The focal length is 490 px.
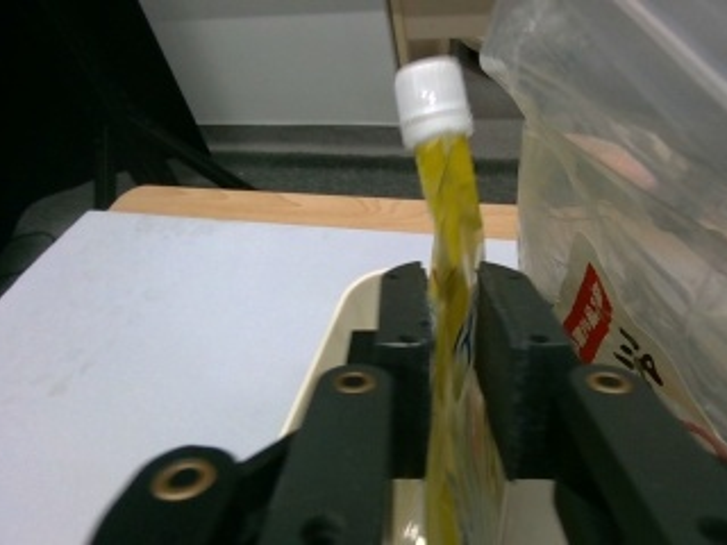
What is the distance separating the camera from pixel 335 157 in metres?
1.557

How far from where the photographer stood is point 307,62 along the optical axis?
1.400m

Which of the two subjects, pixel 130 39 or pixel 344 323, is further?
pixel 130 39

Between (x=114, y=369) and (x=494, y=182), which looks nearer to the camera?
(x=114, y=369)

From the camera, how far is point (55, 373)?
37.9 centimetres

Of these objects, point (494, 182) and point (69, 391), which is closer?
point (69, 391)

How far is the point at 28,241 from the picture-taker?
1539 millimetres

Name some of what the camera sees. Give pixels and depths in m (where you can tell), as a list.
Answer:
- white cap [435,101]: 0.113 m
- plastic bag [723,171]

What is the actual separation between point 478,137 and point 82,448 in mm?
1371

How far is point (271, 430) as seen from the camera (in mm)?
311

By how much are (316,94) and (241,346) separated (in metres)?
1.261

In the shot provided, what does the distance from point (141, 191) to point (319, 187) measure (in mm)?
954

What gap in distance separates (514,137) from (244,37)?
0.820 m

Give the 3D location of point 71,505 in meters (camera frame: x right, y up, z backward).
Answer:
(-0.173, -0.139, -0.307)

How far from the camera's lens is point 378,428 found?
0.062 meters

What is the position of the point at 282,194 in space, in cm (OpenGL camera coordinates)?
(-7.9, 7.8, -50.2)

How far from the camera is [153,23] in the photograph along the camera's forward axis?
143.2 centimetres

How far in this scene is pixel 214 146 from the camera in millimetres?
1717
